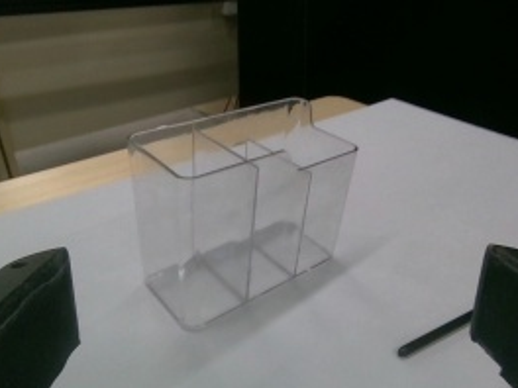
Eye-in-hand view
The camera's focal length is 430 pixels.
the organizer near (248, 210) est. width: 13 centimeters
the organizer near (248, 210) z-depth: 22 centimeters
